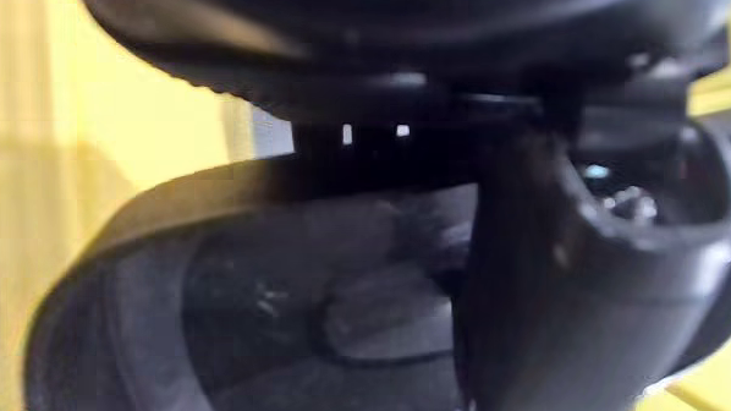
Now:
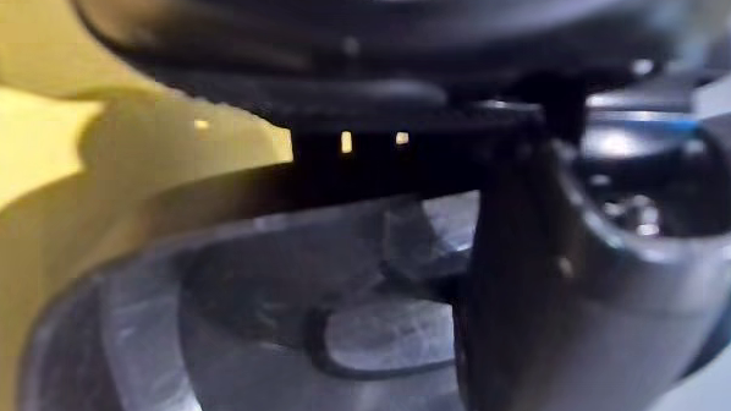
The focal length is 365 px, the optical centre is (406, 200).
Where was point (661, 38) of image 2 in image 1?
on the gripper
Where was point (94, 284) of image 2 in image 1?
on the gripper
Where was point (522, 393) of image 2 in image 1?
on the gripper
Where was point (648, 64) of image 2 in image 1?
on the gripper
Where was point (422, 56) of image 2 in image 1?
on the gripper
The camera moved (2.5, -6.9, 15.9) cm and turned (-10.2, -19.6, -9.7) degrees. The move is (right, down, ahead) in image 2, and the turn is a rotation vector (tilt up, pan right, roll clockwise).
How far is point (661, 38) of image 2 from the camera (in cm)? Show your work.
In image 1: it moves with the camera, so can't triangulate
Depth ≈ 4.9 cm
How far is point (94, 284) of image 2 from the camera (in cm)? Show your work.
In image 1: it moves with the camera, so can't triangulate
Depth ≈ 7.1 cm
